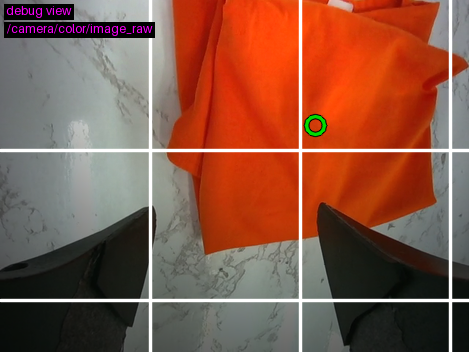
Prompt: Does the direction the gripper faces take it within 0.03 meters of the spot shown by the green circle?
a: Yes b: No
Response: b

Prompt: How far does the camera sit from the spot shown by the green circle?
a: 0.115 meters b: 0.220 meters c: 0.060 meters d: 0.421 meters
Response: b

